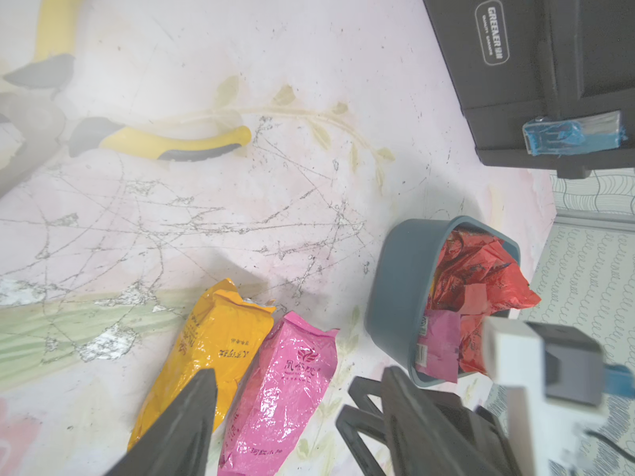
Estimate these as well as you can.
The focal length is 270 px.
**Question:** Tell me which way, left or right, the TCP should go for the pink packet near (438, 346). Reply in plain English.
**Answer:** The side of the gripper that the pink packet near (438, 346) is on is the right.

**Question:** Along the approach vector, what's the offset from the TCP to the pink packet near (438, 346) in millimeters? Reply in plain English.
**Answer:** For the fingertips to be even with the pink packet near (438, 346), the arm must advance 102 mm.

